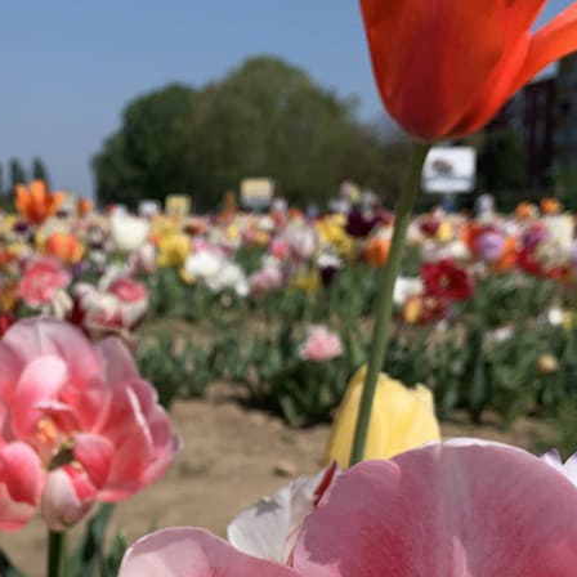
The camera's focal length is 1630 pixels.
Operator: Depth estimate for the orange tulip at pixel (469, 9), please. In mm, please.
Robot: 384
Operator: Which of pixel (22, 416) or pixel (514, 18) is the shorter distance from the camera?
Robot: pixel (514, 18)
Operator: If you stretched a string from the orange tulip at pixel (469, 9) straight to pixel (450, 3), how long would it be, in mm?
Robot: 5
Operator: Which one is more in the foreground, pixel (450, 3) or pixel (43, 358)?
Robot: pixel (450, 3)
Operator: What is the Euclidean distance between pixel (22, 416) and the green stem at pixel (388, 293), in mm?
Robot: 112
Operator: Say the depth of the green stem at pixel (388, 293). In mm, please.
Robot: 405
